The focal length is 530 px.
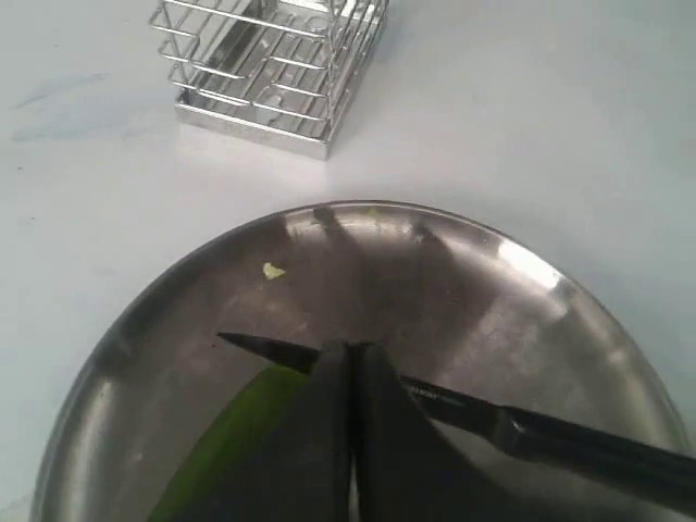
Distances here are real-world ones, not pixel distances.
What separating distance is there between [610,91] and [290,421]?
0.38 metres

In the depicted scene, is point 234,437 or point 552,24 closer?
point 234,437

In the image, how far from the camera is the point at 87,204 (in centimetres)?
29.6

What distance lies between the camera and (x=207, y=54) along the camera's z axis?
362 mm

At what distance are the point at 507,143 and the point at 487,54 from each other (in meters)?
0.10

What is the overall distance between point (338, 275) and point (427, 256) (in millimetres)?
48

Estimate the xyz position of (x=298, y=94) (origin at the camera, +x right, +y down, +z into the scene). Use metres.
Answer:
(-0.031, -0.093, 0.349)

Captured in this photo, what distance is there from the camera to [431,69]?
1.268ft

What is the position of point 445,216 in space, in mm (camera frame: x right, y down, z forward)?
(53, -11, 286)

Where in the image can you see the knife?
(489, 419)

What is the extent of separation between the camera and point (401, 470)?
2.75 inches

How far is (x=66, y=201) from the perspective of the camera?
297 millimetres

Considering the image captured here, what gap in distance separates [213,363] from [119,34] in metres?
0.27

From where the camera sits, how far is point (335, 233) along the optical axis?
282 mm

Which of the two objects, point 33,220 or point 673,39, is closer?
point 33,220

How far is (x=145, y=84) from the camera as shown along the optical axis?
360 mm

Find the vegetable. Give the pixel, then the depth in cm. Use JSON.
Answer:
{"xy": [232, 432], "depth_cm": 20.7}

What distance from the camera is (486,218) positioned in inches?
12.01

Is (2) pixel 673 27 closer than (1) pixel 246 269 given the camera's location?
No

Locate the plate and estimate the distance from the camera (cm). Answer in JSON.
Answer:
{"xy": [479, 288], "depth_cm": 27.0}
